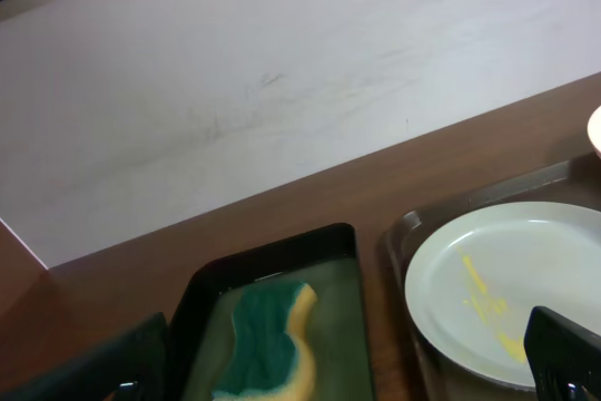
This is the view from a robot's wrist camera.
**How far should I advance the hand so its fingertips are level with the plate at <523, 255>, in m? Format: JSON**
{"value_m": 0.194}

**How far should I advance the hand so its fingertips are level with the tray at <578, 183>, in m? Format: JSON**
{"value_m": 0.279}

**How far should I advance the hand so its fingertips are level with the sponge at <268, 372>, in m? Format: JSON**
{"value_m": 0.108}

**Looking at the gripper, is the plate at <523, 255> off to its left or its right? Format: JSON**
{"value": "right"}

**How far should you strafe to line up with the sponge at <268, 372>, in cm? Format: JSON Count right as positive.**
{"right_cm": -5.9}

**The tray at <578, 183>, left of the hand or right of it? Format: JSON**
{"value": "right"}

